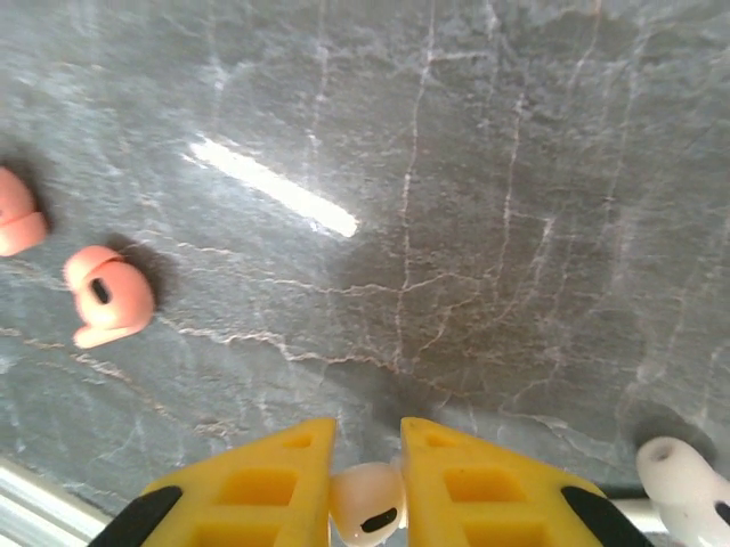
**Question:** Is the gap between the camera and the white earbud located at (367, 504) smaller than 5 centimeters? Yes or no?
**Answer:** No

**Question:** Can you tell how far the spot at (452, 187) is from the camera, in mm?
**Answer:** 82 millimeters

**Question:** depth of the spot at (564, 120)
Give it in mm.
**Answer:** 73 millimeters

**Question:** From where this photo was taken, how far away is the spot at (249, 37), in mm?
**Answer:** 80 millimeters

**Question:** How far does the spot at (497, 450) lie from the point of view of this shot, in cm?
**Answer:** 7.4 centimeters

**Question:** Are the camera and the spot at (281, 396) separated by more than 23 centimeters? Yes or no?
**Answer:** No

